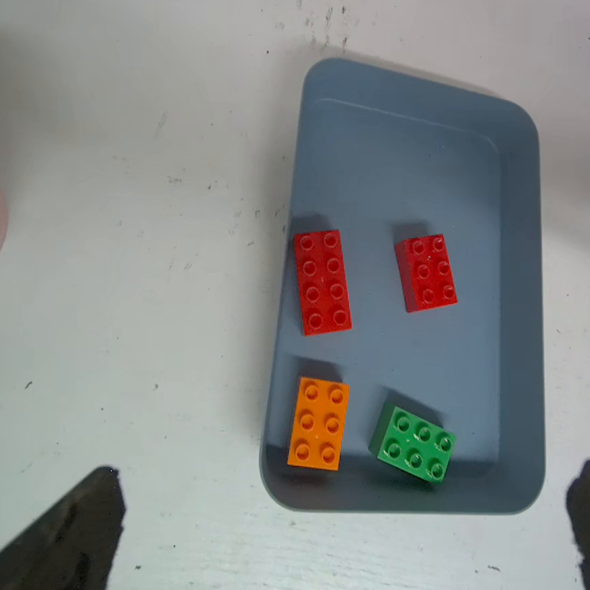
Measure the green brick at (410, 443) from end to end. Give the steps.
True size: about 5.2 cm
Endpoints: (377, 427), (448, 462)
Apparent size = sqrt((448 - 377)^2 + (462 - 427)^2) = 79 px
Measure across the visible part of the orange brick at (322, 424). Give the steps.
True size: about 3.1 cm
Endpoints: (294, 420), (343, 428)
Apparent size = sqrt((343 - 294)^2 + (428 - 420)^2) = 50 px
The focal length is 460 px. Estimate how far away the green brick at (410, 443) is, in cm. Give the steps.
Depth = focal length * true size / apparent size = 460 * 5.2 / 79 = 30.3 cm
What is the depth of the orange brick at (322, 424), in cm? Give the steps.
Depth = focal length * true size / apparent size = 460 * 3.1 / 50 = 28.5 cm
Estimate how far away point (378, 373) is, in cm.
31.9
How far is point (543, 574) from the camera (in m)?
0.322
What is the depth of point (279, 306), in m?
0.307
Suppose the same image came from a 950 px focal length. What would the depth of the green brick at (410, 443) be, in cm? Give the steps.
Depth = focal length * true size / apparent size = 950 * 5.2 / 79 = 62.5 cm
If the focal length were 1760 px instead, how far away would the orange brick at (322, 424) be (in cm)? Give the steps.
Depth = focal length * true size / apparent size = 1760 * 3.1 / 50 = 109.1 cm
